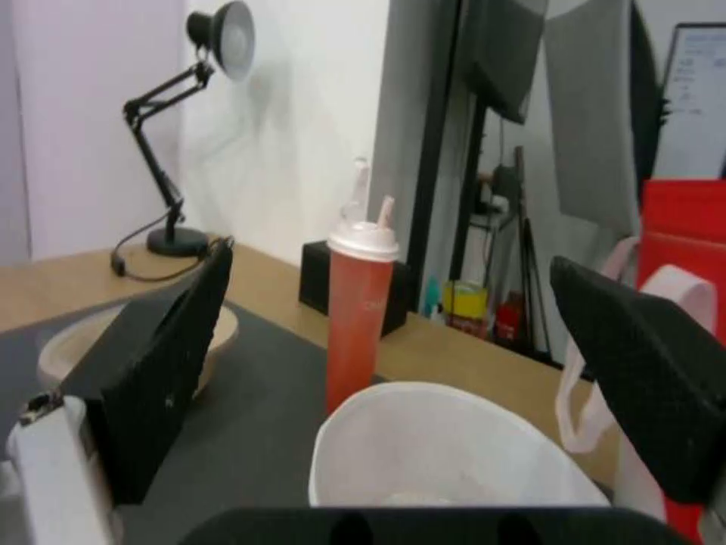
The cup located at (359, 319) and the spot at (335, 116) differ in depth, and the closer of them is the cup located at (359, 319).
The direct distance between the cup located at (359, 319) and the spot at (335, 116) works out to 534 mm.
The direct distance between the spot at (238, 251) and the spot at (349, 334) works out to 642 mm.
